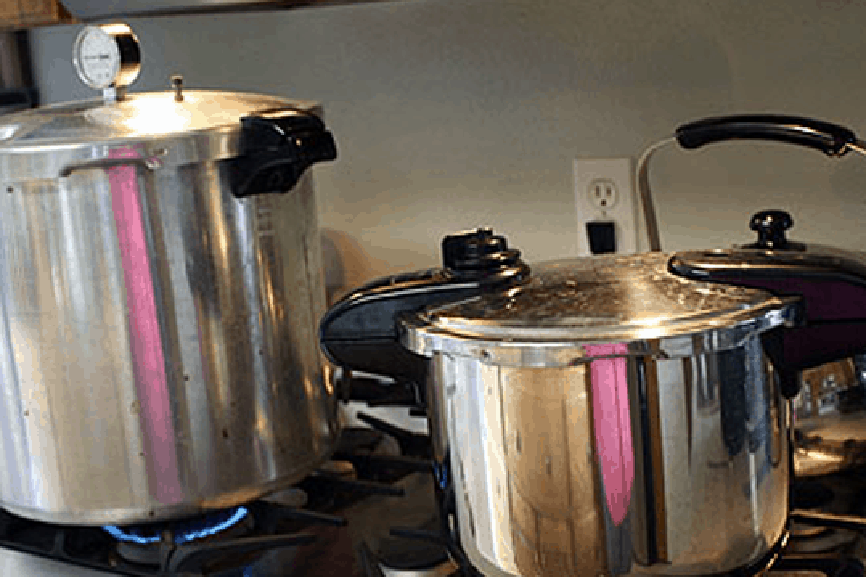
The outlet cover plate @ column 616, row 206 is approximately 0.06 m in width.
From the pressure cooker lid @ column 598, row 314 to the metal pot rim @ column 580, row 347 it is 0.04 m.
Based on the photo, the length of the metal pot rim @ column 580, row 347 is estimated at 0.27 m.
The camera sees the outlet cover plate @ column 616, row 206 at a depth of 2.03 m.
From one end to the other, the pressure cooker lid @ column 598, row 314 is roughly 0.27 m.
